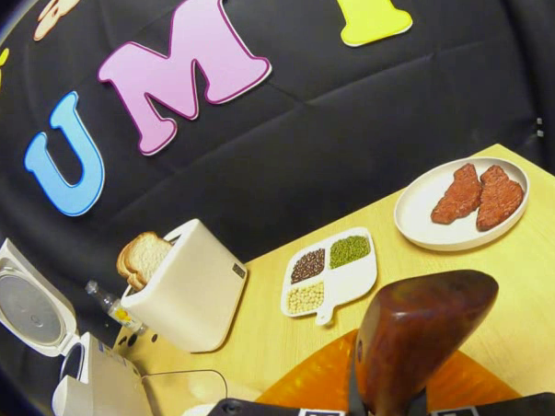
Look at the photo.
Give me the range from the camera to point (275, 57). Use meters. about 0.536 m
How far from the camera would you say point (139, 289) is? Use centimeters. about 42.5 cm
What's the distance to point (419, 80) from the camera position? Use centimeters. about 52.2 cm
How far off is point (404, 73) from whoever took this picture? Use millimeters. about 520 mm
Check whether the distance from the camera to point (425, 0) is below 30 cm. no
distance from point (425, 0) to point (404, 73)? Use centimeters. about 21.7 cm
